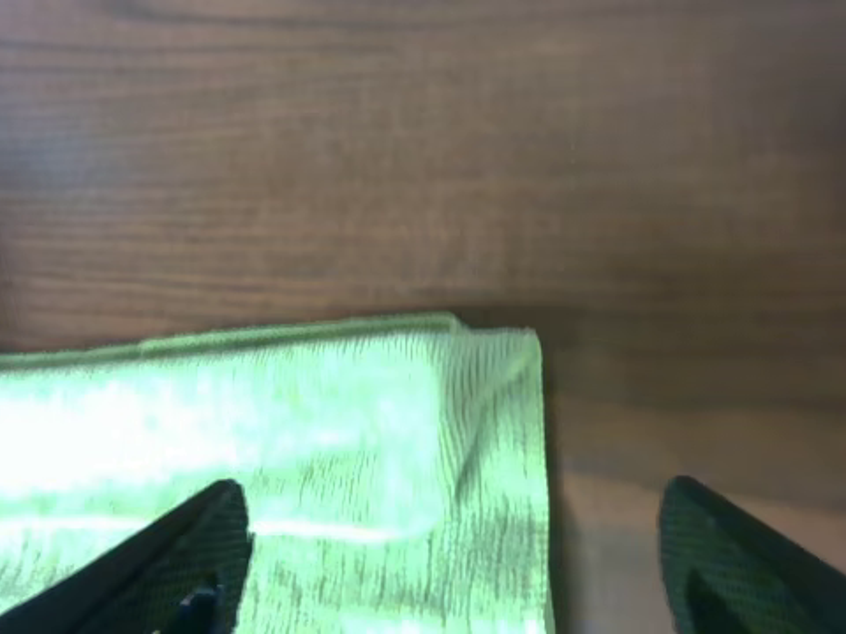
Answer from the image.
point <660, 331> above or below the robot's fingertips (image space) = above
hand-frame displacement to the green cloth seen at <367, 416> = left: 2.5 cm; down: 3.2 cm; forward: 7.7 cm
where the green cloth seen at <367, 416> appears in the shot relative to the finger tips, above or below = above
